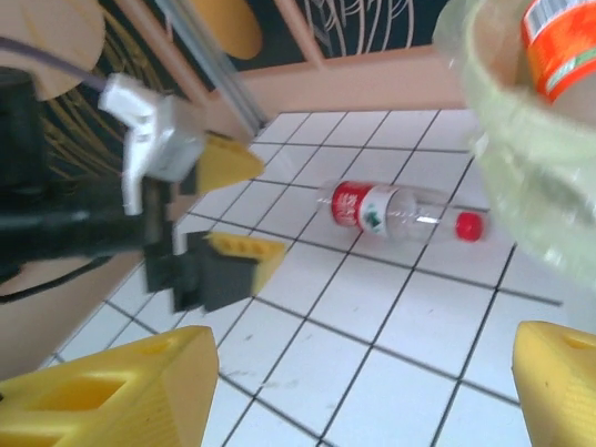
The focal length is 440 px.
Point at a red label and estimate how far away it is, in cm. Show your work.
Position in the image: (349, 196)
Edge pixels: (343, 225), (355, 182)
Apparent span = √((355 - 343)² + (225 - 182)²) = 45 px
Actual span ≈ 5.8 cm
Depth = focal length × actual span / apparent span = 440 × 5.8 / 45 = 56.7 cm
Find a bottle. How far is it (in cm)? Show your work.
Position in the image: (389, 211)
Edge pixels: (398, 238), (403, 186)
Apparent span = √((403 - 398)² + (238 - 186)²) = 52 px
Actual span ≈ 6.2 cm
Depth = focal length × actual span / apparent span = 440 × 6.2 / 52 = 52.5 cm
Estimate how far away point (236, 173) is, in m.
0.385
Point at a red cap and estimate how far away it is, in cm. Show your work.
Position in the image: (470, 222)
Edge pixels: (455, 226), (484, 226)
Apparent span = 484 - 455 = 29 px
Actual span ≈ 3.2 cm
Depth = focal length × actual span / apparent span = 440 × 3.2 / 29 = 48.6 cm
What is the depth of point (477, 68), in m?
0.185
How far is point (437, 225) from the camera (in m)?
0.534
